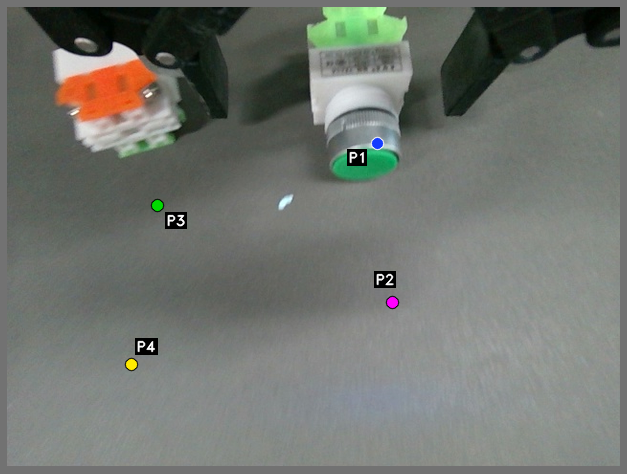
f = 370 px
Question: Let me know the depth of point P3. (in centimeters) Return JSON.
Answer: {"answer_cm": 15.2}

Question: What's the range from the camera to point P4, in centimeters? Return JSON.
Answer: {"answer_cm": 13.6}

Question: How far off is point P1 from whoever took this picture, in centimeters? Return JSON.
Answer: {"answer_cm": 12.8}

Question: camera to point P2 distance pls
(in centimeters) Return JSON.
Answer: {"answer_cm": 13.8}

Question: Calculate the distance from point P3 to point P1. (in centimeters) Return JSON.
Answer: {"answer_cm": 9.1}

